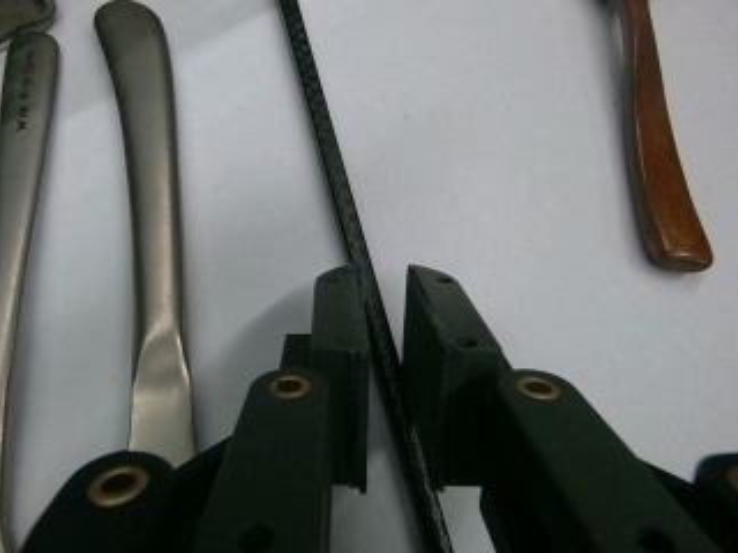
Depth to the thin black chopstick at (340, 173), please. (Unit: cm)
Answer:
13.3 cm
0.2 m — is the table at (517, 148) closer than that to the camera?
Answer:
yep
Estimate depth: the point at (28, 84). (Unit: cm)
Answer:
12.6 cm
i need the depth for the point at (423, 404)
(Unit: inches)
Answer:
3.3 in
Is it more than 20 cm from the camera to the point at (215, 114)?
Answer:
nope
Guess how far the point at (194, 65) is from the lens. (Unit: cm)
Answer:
14.2 cm
